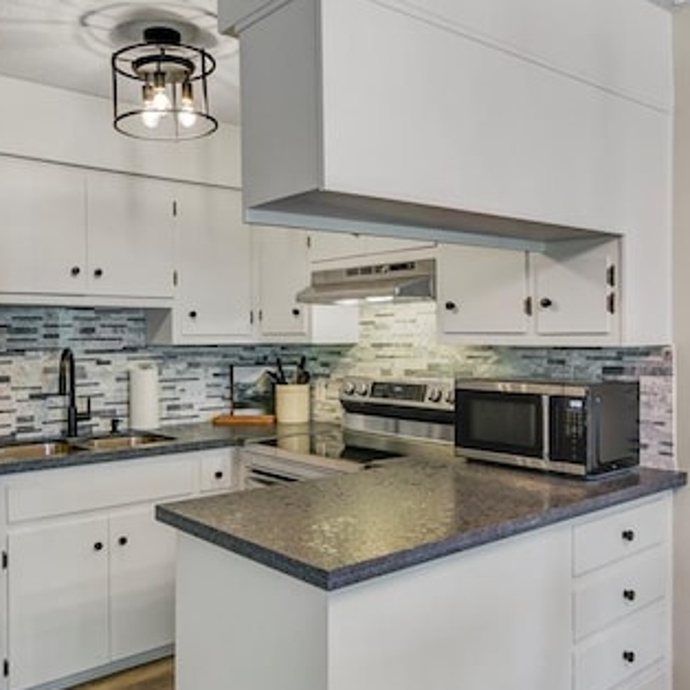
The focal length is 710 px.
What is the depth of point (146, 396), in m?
3.516
